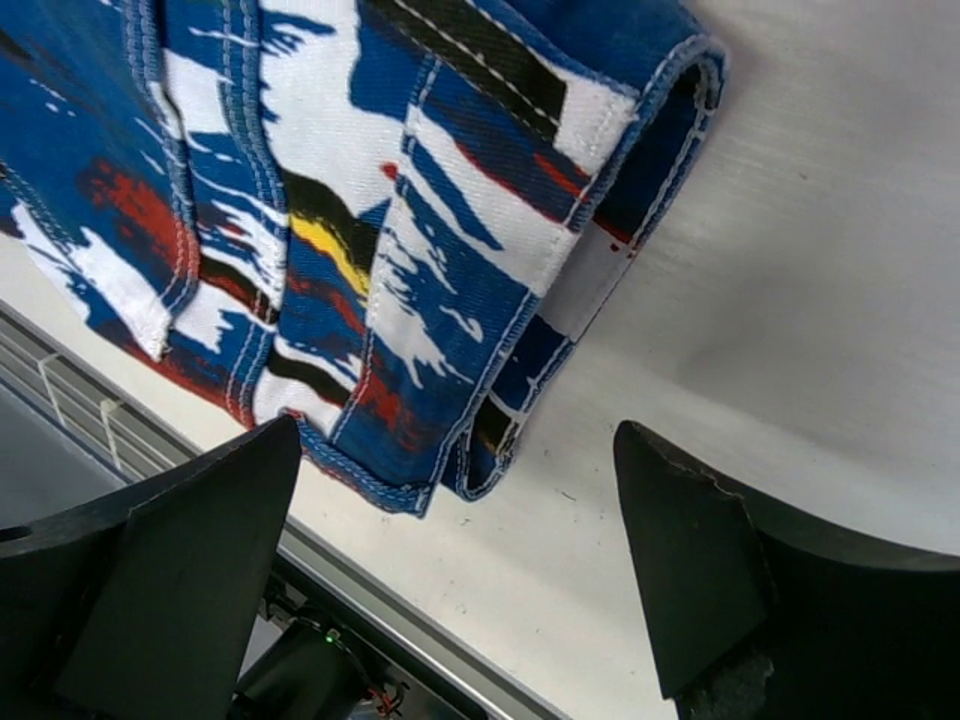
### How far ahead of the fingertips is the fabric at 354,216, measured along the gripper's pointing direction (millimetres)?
30

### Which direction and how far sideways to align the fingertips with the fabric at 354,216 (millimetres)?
22 to the left

